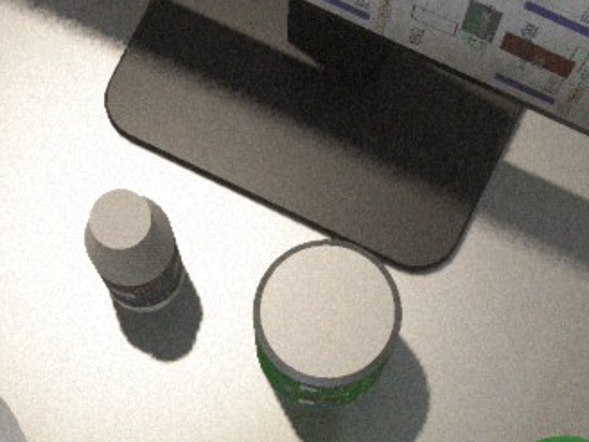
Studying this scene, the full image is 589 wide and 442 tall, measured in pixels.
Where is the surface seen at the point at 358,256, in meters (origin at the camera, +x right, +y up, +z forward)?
(0.031, -0.017, 0.801)

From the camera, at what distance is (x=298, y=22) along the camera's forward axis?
35.00 inches

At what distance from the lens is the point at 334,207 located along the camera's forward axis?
0.909 m

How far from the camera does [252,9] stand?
3.063ft

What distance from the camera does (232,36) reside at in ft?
3.051

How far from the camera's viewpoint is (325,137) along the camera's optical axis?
3.010ft

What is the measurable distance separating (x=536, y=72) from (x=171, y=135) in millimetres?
238

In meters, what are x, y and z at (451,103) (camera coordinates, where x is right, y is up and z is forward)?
(0.089, 0.067, 0.922)

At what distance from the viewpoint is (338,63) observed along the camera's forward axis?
3.032 ft

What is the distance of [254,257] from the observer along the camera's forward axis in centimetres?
91.2

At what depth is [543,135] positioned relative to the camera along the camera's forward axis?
36.57 inches

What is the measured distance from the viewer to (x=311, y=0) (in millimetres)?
817

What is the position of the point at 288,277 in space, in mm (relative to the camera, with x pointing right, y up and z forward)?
(-3, -28, 798)
